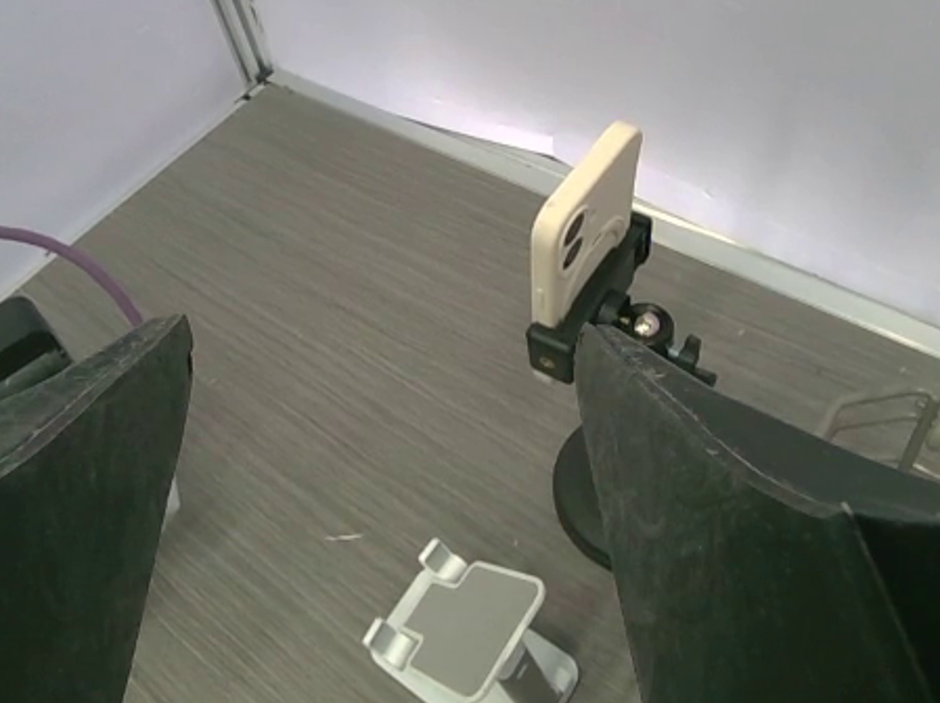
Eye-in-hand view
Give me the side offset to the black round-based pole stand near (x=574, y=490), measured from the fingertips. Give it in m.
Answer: right by 0.115
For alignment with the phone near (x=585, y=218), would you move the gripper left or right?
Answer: right
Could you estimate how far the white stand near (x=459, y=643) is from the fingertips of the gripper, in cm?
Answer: 30.0
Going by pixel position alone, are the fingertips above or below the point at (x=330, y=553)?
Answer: Above.
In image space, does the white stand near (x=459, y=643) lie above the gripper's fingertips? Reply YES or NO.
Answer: NO.
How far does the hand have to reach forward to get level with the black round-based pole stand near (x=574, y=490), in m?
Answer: 0.129
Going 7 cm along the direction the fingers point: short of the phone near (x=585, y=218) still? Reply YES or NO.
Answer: YES.
